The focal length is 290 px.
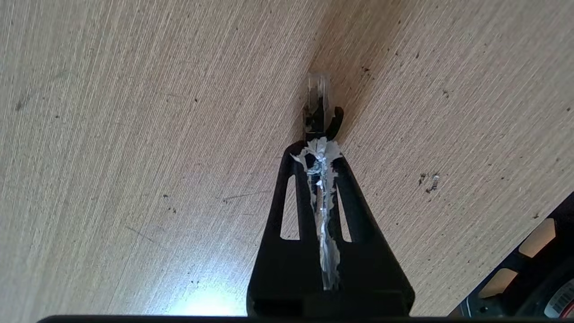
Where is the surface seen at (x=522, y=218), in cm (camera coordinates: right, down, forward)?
(12.1, 2.8, 14.8)

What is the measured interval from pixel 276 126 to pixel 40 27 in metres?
0.098

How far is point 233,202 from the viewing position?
143mm

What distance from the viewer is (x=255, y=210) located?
0.145 metres

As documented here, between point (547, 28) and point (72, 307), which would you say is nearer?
point (547, 28)

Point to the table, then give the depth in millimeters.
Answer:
(134, 157), 132 millimeters

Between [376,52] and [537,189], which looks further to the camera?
[537,189]

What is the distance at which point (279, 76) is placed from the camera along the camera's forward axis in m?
0.119

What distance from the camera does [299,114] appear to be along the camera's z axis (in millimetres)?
125

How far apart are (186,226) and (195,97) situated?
0.067m

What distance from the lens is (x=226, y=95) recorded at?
122 mm

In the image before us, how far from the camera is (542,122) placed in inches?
5.02

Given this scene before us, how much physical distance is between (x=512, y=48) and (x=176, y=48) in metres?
0.133

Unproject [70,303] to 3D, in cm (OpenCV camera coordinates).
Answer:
(-12.7, 8.1, 16.9)

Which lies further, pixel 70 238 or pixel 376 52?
pixel 70 238

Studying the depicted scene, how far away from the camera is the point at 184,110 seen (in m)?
0.124

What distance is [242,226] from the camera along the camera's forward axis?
148 millimetres

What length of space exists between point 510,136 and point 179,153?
0.492ft
